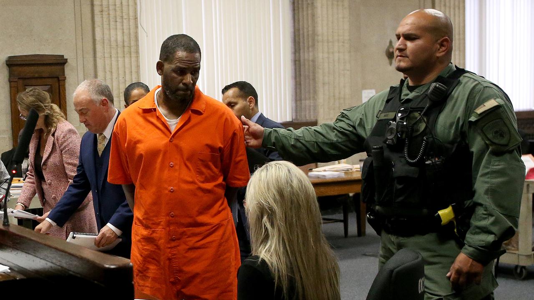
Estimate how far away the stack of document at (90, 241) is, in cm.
285.2
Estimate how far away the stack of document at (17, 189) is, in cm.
519.5
